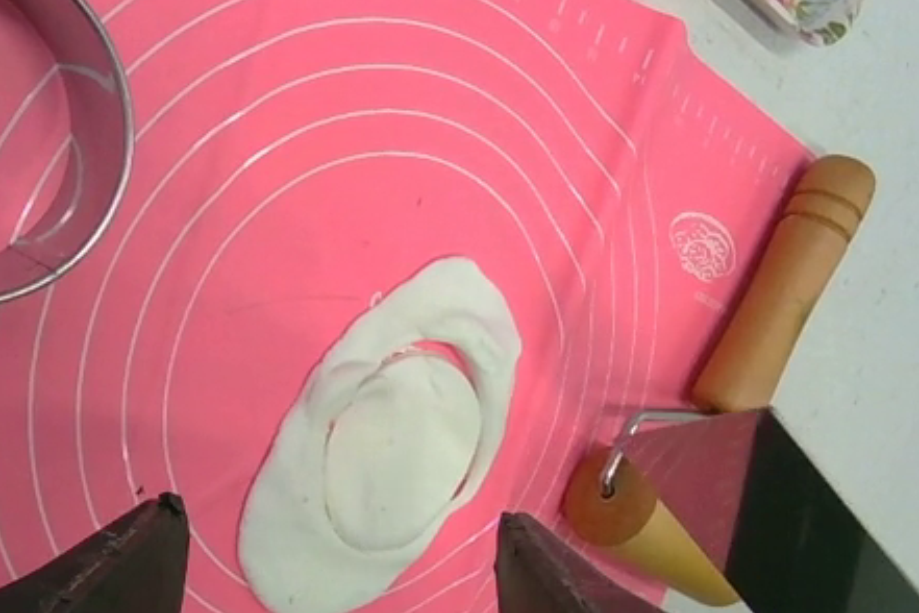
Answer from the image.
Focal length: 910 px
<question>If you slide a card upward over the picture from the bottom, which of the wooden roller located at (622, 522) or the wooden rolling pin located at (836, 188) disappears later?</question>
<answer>the wooden rolling pin</answer>
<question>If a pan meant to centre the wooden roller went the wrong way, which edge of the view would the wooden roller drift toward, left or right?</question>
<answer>right</answer>
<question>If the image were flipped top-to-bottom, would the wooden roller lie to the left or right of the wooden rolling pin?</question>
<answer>left</answer>
